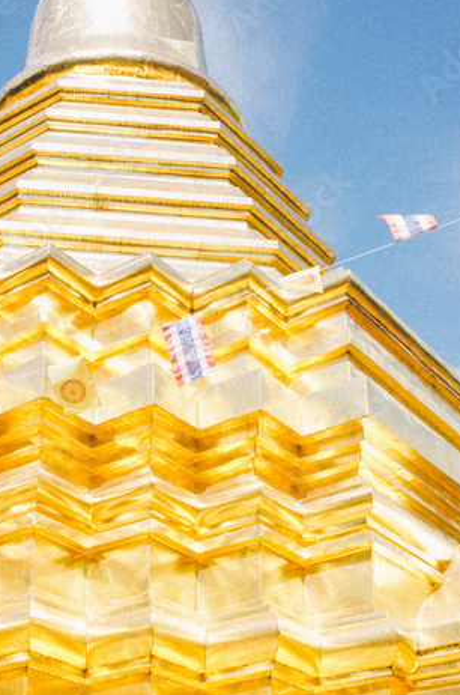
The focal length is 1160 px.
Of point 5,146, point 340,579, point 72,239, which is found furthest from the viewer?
point 5,146

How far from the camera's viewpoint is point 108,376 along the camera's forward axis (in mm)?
9438

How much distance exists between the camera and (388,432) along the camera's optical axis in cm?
923

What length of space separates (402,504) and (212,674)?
2391 mm

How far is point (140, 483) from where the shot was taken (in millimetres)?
8520

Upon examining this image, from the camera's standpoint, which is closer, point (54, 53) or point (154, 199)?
point (154, 199)

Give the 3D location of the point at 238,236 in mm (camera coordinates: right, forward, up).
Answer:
(73, 11621, 1061)

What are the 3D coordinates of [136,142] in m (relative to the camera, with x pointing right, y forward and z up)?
(-1.05, 13.25, 2.25)

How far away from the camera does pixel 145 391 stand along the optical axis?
8847 mm

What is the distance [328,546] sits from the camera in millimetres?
8622

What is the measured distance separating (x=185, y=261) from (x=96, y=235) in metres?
0.89

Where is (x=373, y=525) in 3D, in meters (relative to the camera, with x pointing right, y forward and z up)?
(1.07, 8.63, -1.32)

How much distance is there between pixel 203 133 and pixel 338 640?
7253 mm

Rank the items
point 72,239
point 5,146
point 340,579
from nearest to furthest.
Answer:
point 340,579
point 72,239
point 5,146

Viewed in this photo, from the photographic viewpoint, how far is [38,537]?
26.8 ft

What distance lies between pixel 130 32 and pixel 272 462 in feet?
28.5

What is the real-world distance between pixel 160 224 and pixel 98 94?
116 inches

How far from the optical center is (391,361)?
10.3 metres

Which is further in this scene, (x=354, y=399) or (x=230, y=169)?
(x=230, y=169)

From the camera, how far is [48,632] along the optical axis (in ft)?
24.8

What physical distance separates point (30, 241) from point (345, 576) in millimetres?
4783

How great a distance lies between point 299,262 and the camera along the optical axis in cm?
1289
